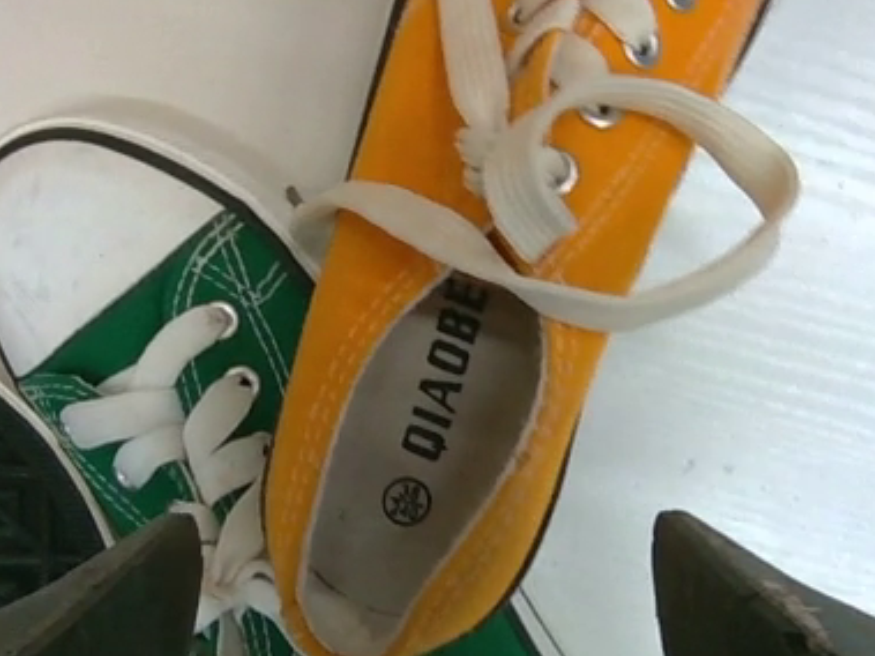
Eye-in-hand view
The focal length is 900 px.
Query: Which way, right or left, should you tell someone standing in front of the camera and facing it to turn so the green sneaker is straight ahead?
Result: Right.
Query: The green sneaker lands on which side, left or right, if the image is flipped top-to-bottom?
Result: Left.
